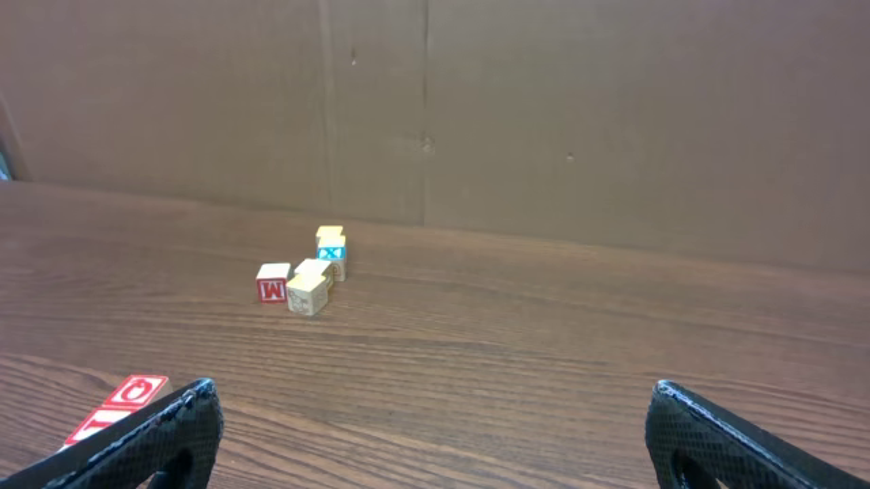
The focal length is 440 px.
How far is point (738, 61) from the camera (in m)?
0.48
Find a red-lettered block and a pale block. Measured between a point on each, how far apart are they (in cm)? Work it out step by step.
Red-lettered block: at (276, 272), depth ≈ 46.0 cm
Pale block: at (306, 287), depth ≈ 43.4 cm
Gap across the image ≈ 4.1 cm
Depth gap = 46.0 - 43.4 = 2.6 cm
Straight-line distance = √(gap across the image² + depth gap²) = √(4.1² + 2.6²) = 4.9 cm
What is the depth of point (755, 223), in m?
0.55
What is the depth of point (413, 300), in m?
0.47
